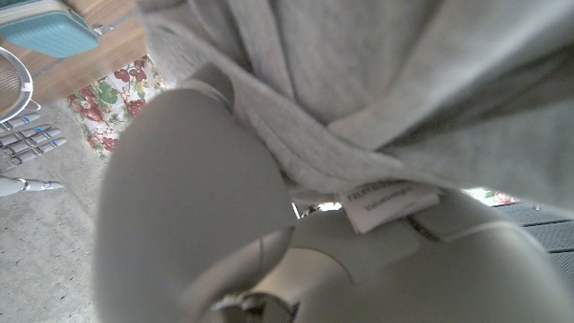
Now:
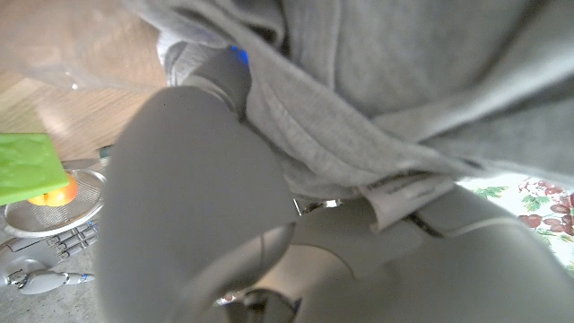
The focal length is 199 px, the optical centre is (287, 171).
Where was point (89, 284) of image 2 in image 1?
[68, 204]
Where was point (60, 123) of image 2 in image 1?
out of view
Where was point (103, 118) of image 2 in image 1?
out of view
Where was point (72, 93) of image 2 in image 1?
out of view
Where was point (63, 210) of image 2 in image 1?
out of view
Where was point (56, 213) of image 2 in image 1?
out of view
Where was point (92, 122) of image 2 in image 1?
out of view
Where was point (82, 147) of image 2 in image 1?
out of view
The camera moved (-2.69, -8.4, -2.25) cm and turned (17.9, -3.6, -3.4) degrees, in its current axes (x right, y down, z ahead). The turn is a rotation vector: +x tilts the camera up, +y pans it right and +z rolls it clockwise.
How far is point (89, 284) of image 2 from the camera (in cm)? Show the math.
In image 1: (68, 204)
Lens distortion: small, but non-square pixels can throw off triangulation
Estimated depth ~ 64.8 cm
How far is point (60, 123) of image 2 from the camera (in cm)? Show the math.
In image 1: out of view, so can't triangulate
Estimated depth ~ 19.2 cm
